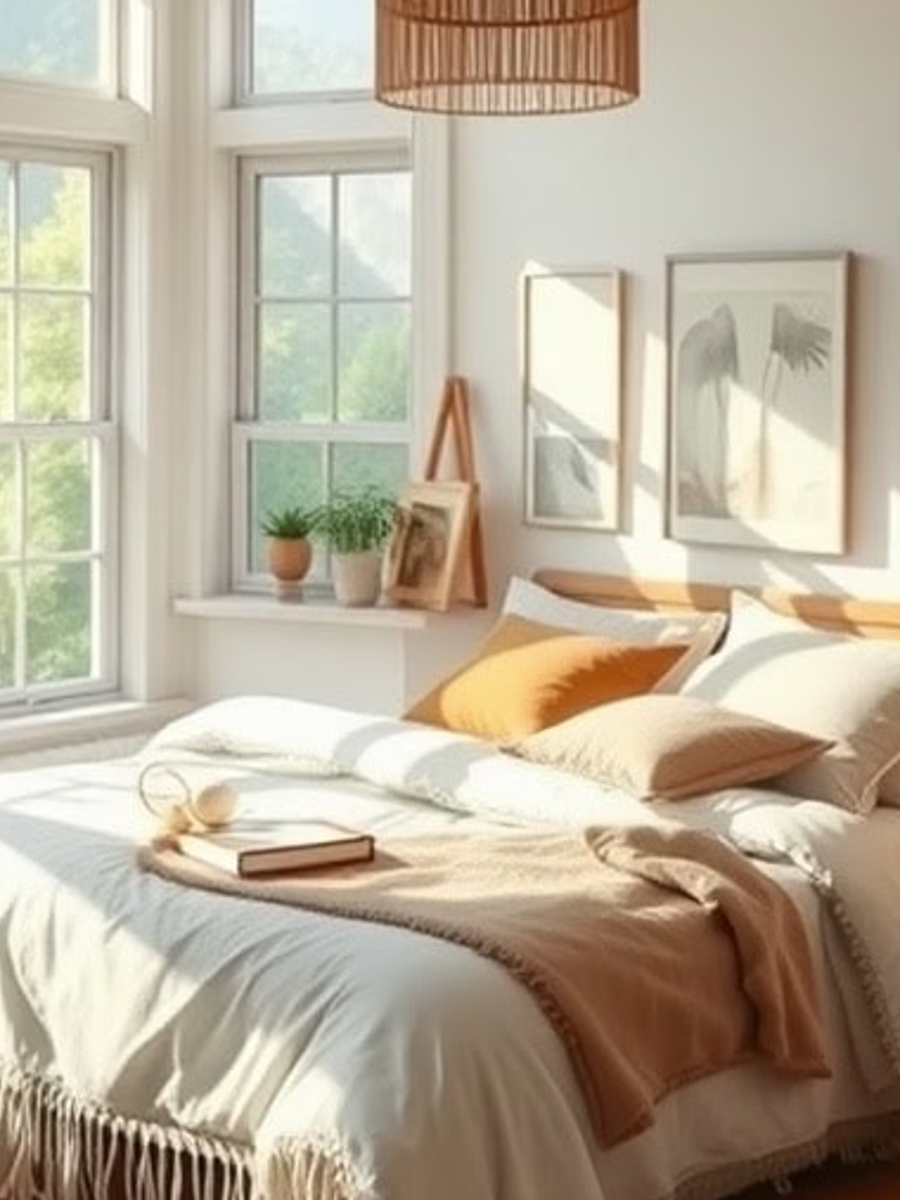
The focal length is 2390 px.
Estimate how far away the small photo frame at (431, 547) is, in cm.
609.0
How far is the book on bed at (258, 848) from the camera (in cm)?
414.1
